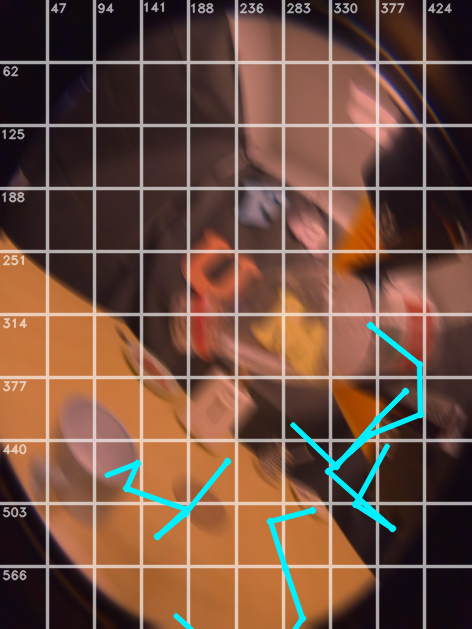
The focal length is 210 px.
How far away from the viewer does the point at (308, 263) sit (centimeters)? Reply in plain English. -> 107.2 centimetres, roughly.
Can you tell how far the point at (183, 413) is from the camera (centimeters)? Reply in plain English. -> Its depth is about 46.0 centimetres.
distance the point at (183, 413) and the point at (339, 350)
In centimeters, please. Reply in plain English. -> About 47.6 centimetres.
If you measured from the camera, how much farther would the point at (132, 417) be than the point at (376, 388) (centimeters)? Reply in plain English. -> Roughly 21.8 centimetres farther from the camera.
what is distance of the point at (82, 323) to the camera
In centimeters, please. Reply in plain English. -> About 36.9 centimetres from the camera.
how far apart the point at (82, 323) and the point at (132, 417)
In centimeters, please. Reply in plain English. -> 26.3 centimetres or so.
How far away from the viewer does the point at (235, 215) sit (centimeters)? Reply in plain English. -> The point at (235, 215) sits about 112.4 centimetres away.
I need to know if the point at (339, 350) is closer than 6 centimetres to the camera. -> No.
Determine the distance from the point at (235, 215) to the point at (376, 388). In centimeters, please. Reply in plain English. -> Close to 120.8 centimetres.
